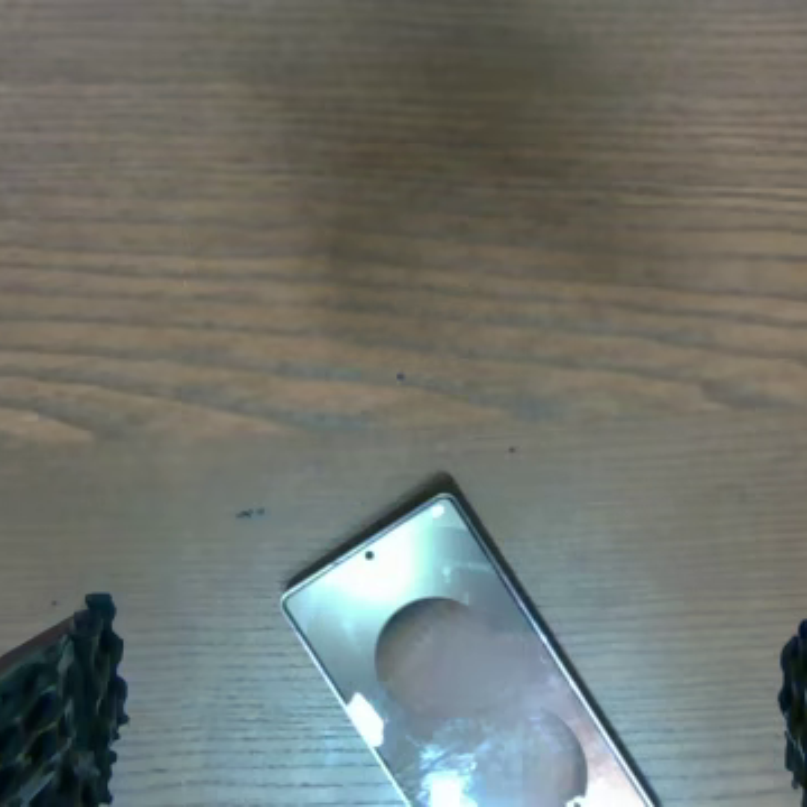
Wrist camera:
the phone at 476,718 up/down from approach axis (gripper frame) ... down by 16 centimeters
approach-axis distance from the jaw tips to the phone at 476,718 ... 12 centimeters
